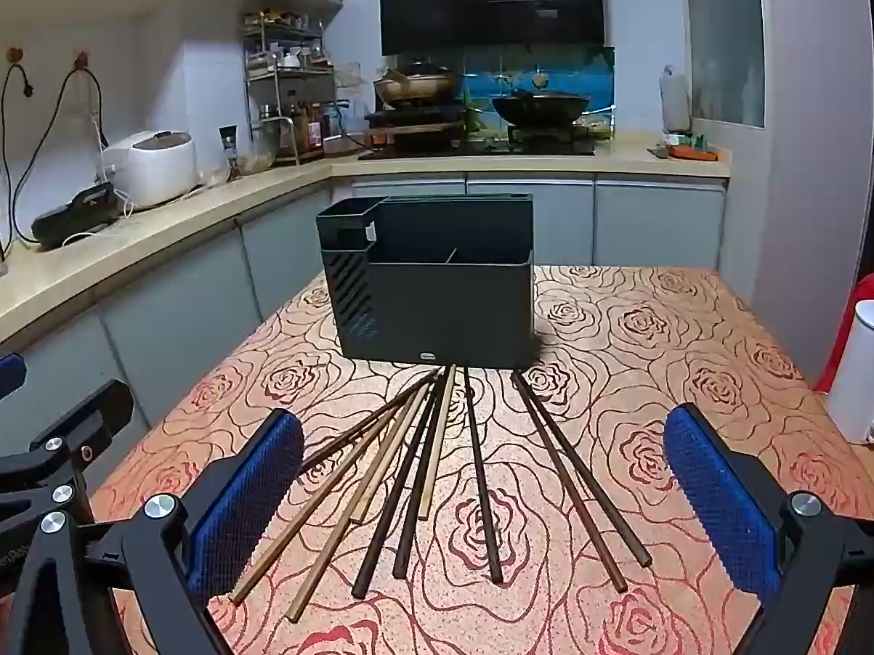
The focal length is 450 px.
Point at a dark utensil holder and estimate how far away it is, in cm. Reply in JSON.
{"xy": [429, 279], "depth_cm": 41.9}
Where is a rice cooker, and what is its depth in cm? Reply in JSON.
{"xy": [150, 167], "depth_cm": 91.4}
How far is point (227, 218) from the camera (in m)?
0.892
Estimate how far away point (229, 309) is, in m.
0.915
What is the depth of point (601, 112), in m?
1.595
